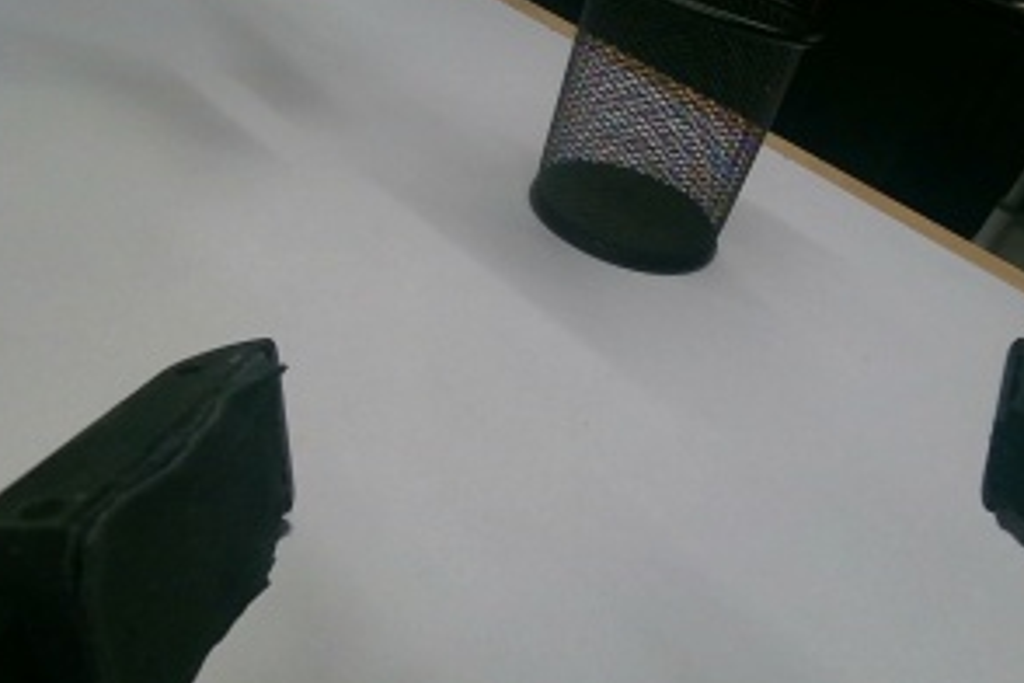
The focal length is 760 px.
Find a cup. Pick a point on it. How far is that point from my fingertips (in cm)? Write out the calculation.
Where the fingertips would meet: pixel (633, 361), depth ≈ 11.2 cm
Cup: pixel (656, 116), depth ≈ 26.3 cm
Forward = object depth - fingertip depth = 26.3 - 11.2 = 15.1 cm
Right of the fingertips ≈ 2.0 cm
Down from the fingertips ≈ -7.6 cm
Total distance = √(forward² + right² + down²) = √(15.1² + 2.0² + (-7.6)²) = 17.0 cm
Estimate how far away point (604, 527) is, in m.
0.186
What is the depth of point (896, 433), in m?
0.256
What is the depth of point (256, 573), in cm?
7.9
